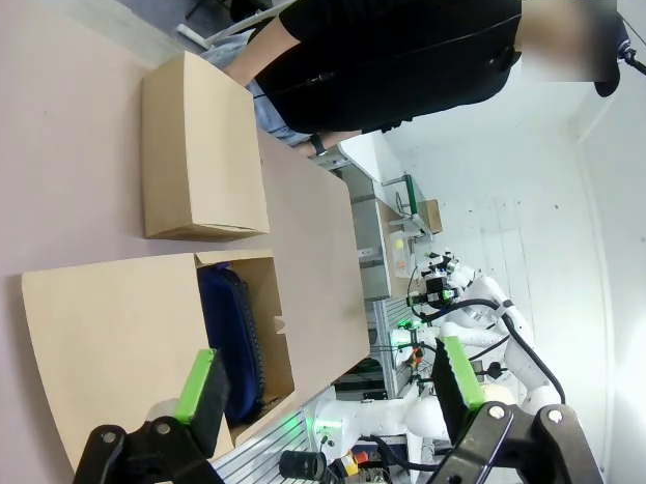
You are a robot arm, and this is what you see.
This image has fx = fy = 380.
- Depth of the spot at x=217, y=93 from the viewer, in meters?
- 0.491 m
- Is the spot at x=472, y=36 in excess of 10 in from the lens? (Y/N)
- Y
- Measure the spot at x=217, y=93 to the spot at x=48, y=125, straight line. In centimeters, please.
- 24.2 cm
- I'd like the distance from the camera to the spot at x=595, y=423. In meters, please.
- 2.378 m
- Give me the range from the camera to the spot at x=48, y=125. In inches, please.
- 12.7 in
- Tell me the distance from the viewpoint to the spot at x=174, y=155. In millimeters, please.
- 424 mm
